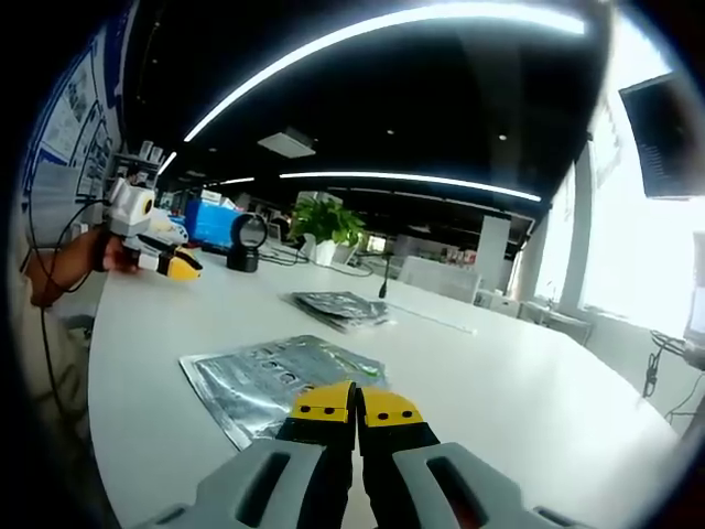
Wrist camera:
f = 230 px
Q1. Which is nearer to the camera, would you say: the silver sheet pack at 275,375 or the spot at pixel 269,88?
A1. Closer: the silver sheet pack at 275,375

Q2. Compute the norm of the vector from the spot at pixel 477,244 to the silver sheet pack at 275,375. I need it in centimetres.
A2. About 544.5 centimetres apart.

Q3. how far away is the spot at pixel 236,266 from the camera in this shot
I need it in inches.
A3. Close to 18.5 inches.

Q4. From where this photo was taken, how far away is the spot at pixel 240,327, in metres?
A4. Approximately 0.223 metres.

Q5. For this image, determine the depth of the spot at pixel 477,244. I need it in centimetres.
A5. Depth: 488.2 centimetres.

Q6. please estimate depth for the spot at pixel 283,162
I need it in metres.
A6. It's roughly 4.724 metres from the lens.

